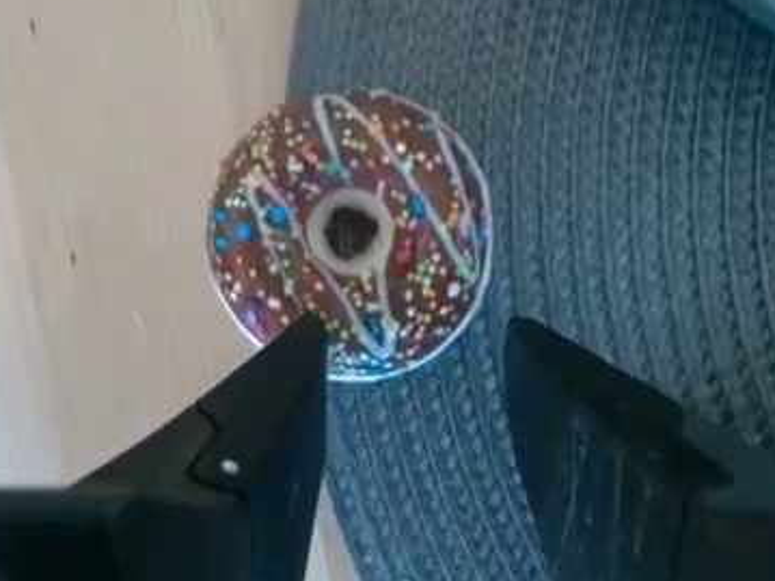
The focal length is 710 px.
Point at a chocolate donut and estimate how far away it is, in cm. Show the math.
Location: (350, 219)
Opposite edges: (349, 93), (349, 379)
Apparent size = 379 − 93 = 286 px
Actual size ≈ 4.6 cm
Distance from the camera = focal length × actual size ÷ apparent size = 710 × 4.6 ÷ 286 = 11.4 cm
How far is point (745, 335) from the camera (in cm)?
12.2
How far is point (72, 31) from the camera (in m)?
0.14
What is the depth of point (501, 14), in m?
0.13
